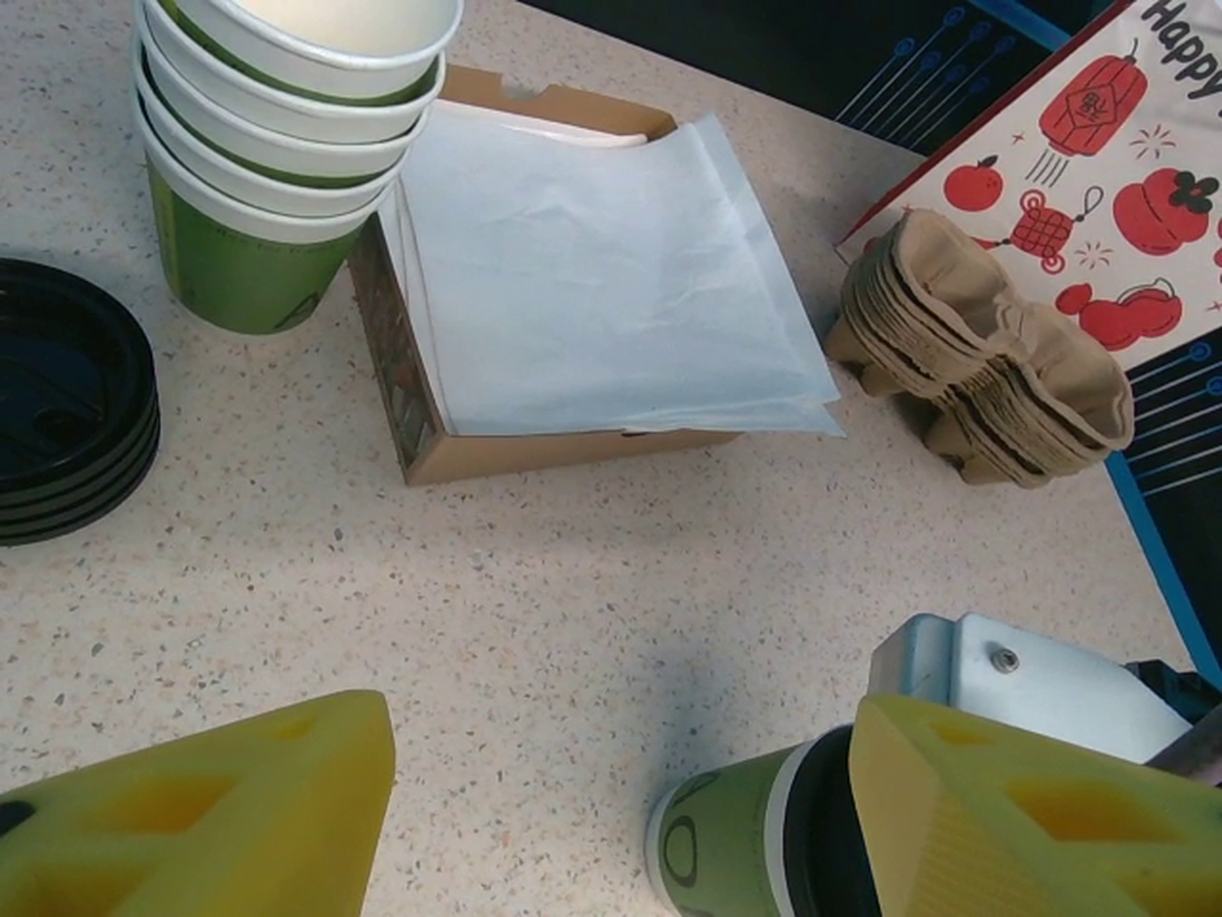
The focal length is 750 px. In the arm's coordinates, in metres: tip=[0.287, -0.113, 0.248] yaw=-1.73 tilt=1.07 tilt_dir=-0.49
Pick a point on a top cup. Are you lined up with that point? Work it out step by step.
Top cup: pixel (367, 52)
Going straight down, the gripper lands at: (297, 814)
Gap right in the image ≈ -0.050 m, ignoring height (the point only appears right of the landing spot because of the viewpoint)
Gap up in the image ≈ 0.196 m
Image right, in the arm's axes = (cos(yaw), sin(yaw)) = (cos(-1.73), sin(-1.73)) = (-0.159, -0.987)
Image up, in the arm's axes = (-sin(yaw), cos(yaw)) = (0.987, -0.159)
Move = gap right × image right + gap up × image up = -0.050 × (-0.159, -0.987) + 0.196 × (0.987, -0.159) = (0.201, 0.018) m
New position = tip + move = (0.287, -0.113) + (0.201, 0.018) = (0.488, -0.095) m
Length of the move = √(0.201² + 0.018²) = 0.202 m
Lined up (within 0.02 m)? 0.202 ≥ 0.02, so no
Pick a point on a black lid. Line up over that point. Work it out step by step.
Black lid: pixel (79, 386)
Going straight down, the gripper lands at: (297, 814)
Gap right in the image ≈ -0.108 m
Gap up in the image ≈ 0.131 m
Image right, in the arm's axes = (cos(yaw), sin(yaw)) = (cos(-1.73), sin(-1.73)) = (-0.159, -0.987)
Image up, in the arm's axes = (-sin(yaw), cos(yaw)) = (0.987, -0.159)
Move = gap right × image right + gap up × image up = -0.108 × (-0.159, -0.987) + 0.131 × (0.987, -0.159) = (0.146, 0.086) m
New position = tip + move = (0.287, -0.113) + (0.146, 0.086) = (0.433, -0.027) m
Length of the move = √(0.146² + 0.086²) = 0.169 m
Lined up to begin with (within 0.02 m)? 0.169 ≥ 0.02, so no
